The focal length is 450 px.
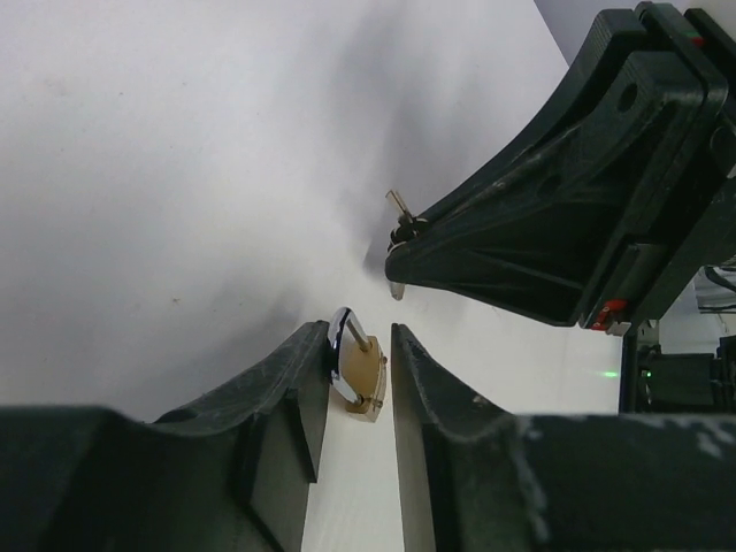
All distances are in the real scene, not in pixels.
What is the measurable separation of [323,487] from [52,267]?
12.1 centimetres

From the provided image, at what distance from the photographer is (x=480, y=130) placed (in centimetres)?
29.7

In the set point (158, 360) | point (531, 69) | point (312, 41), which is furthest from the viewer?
point (531, 69)

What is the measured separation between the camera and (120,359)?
0.13 meters

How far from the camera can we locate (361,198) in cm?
21.1

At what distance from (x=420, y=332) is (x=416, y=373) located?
5.20 inches

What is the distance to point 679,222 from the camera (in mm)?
135

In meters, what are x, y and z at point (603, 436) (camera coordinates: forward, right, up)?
(0.033, 0.017, -0.012)

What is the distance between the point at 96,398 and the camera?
0.415 ft

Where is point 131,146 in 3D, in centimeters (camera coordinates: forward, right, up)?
(14.3, -7.7, 4.3)

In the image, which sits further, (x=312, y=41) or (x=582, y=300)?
(x=312, y=41)

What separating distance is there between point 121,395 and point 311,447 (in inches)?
2.48

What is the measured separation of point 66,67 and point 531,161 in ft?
0.49

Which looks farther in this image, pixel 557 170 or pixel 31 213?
pixel 557 170

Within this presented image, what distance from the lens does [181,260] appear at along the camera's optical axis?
14.8cm

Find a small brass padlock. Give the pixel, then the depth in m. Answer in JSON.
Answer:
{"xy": [359, 370], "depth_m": 0.167}

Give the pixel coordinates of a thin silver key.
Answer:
[399, 207]

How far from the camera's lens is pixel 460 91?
0.29 metres

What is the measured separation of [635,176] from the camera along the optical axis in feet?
0.43
